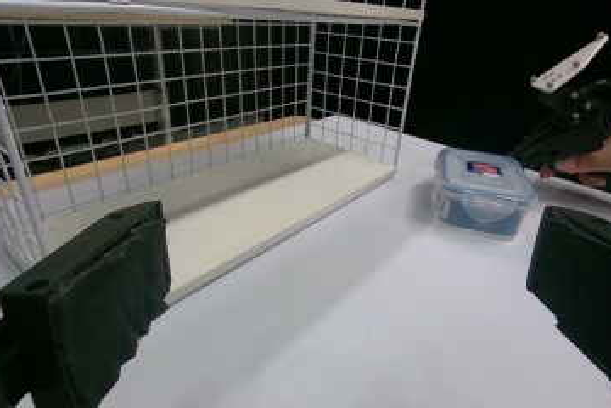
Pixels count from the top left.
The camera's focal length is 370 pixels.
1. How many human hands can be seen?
One hand
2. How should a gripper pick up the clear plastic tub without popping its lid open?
Grip it gently by opposite sides of its body, keeping clear of the lid's clips.
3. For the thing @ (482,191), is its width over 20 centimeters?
No.
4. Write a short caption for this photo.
Lidded plastic tub beside a white wire rack
